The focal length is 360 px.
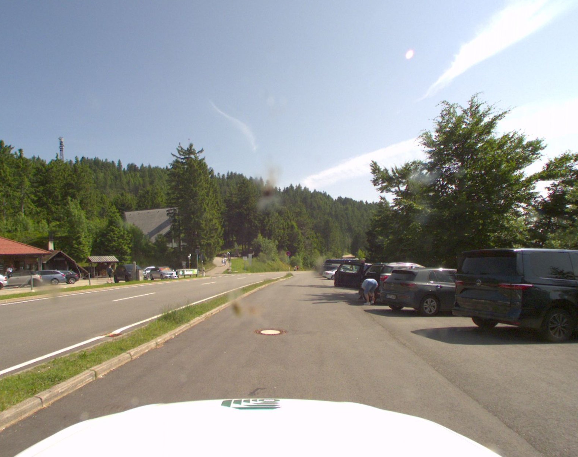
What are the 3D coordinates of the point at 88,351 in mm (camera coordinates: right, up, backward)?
(-3201, -1915, -5215)

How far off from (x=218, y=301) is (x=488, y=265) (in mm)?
8627

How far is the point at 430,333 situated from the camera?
26.5 feet

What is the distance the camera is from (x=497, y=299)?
26.4 ft

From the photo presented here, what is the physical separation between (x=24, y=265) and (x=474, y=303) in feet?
154

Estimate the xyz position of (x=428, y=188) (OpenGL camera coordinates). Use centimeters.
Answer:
(726, 203, -2055)

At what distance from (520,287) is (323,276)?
36.8 metres

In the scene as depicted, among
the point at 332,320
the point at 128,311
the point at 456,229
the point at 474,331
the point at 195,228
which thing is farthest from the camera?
the point at 195,228

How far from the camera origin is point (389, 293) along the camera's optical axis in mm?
11736

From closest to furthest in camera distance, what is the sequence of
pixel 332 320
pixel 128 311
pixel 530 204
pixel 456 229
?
pixel 332 320
pixel 128 311
pixel 456 229
pixel 530 204

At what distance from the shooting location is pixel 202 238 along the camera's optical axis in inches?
2246

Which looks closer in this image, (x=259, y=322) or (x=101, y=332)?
(x=101, y=332)

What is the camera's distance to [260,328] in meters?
8.39

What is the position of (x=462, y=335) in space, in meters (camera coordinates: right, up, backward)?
(3.61, -2.27, -7.98)

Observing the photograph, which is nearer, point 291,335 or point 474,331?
point 291,335

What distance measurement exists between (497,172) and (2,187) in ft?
264

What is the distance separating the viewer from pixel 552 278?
25.7 ft

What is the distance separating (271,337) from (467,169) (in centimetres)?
1389

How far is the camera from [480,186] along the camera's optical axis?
57.3ft

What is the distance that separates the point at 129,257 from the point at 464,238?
4715 cm

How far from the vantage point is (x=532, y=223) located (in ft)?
66.0

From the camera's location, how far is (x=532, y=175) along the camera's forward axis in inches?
666

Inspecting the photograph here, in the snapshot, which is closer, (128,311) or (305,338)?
(305,338)
